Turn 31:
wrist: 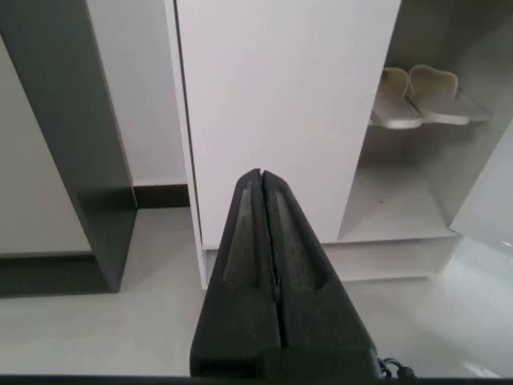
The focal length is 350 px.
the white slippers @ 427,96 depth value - 24.0 inches
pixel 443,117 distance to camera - 22.0 inches
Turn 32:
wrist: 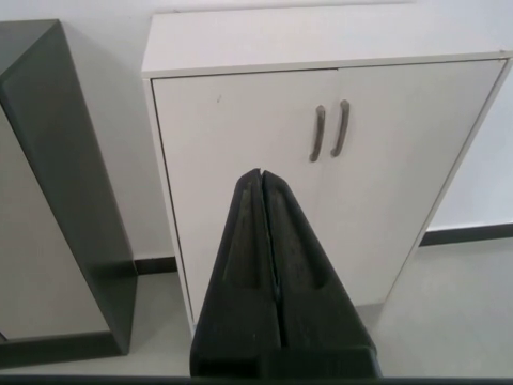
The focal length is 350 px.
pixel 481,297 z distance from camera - 43.8 inches
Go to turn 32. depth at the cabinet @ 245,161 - 21.5 inches
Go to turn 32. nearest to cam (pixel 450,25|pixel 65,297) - Pixel 450,25
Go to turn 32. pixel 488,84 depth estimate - 20.9 inches
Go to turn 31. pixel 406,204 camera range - 29.1 inches
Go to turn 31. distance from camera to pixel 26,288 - 26.8 inches
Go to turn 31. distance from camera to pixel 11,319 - 26.1 inches
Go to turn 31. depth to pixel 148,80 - 27.7 inches
